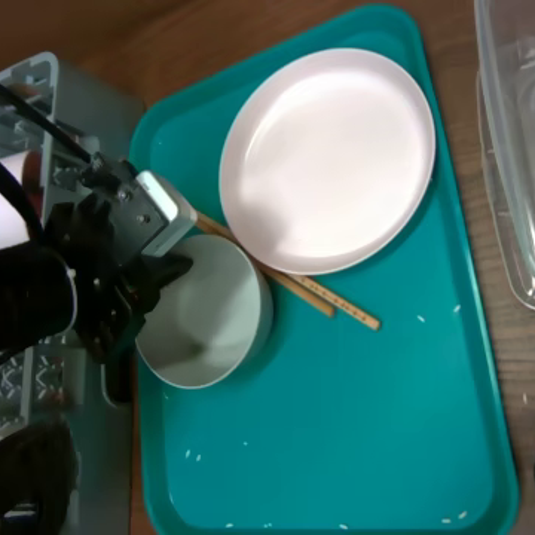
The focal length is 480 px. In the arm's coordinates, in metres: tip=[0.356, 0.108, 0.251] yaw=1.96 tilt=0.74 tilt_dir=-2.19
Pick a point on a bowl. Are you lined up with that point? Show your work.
Bowl: at (207, 327)
Spot straight below the gripper: (471, 380)
Offset right in the image ≈ -0.220 m
Offset up in the image ≈ 0.038 m
Image right, in the arm's axes = (cos(yaw), sin(yaw)) = (cos(1.96), sin(1.96)) = (-0.379, 0.925)
Image up, in the arm's axes = (-sin(yaw), cos(yaw)) = (-0.925, -0.379)
Move = offset right × image right + offset up × image up = -0.220 × (-0.379, 0.925) + 0.038 × (-0.925, -0.379) = (0.048, -0.218) m
New position = tip + move = (0.356, 0.108) + (0.048, -0.218) = (0.404, -0.110) m
Distance to move = √(0.048² + (-0.218)²) = 0.223 m
Lined up (within 0.02 m)? 0.223 ≥ 0.02, so no
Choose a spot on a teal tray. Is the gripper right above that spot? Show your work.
Teal tray: at (345, 437)
Spot straight below the gripper: (471, 380)
Offset right in the image ≈ -0.090 m
Offset up in the image ≈ -0.044 m
Image right, in the arm's axes = (cos(yaw), sin(yaw)) = (cos(1.96), sin(1.96)) = (-0.379, 0.925)
Image up, in the arm's axes = (-sin(yaw), cos(yaw)) = (-0.925, -0.379)
Move = offset right × image right + offset up × image up = -0.090 × (-0.379, 0.925) + (-0.044) × (-0.925, -0.379) = (0.075, -0.067) m
New position = tip + move = (0.356, 0.108) + (0.075, -0.067) = (0.431, 0.041) m
Distance to move = √(0.075² + (-0.067)²) = 0.101 m
Lined up (within 0.02 m)? 0.101 ≥ 0.02, so no
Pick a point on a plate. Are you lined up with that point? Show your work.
Plate: at (329, 150)
Spot straight below the gripper: (471, 380)
Offset right in the image ≈ -0.103 m
Offset up in the image ≈ 0.182 m
Image right, in the arm's axes = (cos(yaw), sin(yaw)) = (cos(1.96), sin(1.96)) = (-0.379, 0.925)
Image up, in the arm's axes = (-sin(yaw), cos(yaw)) = (-0.925, -0.379)
Move = offset right × image right + offset up × image up = -0.103 × (-0.379, 0.925) + 0.182 × (-0.925, -0.379) = (-0.129, -0.164) m
New position = tip + move = (0.356, 0.108) + (-0.129, -0.164) = (0.227, -0.056) m
Distance to move = √((-0.129)² + (-0.164)²) = 0.209 m
Lined up (within 0.02 m)? 0.209 ≥ 0.02, so no
